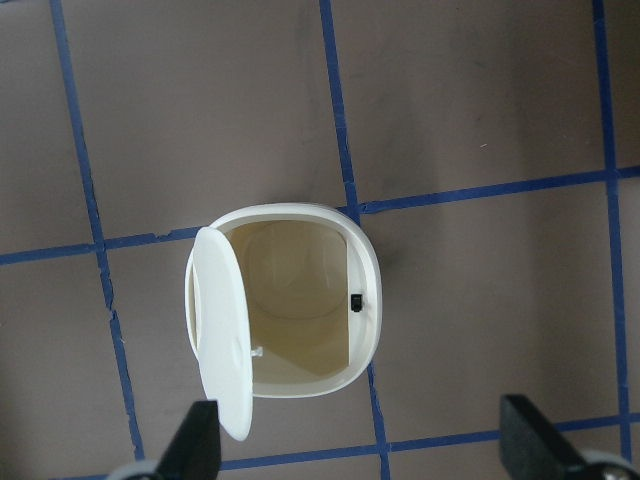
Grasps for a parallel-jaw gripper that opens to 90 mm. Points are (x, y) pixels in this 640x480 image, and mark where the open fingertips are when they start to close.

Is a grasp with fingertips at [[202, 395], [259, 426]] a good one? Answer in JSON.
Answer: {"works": true}

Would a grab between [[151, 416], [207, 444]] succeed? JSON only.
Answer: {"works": false, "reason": "misses"}

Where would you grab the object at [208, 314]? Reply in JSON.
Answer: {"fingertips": [[173, 354], [290, 335]]}

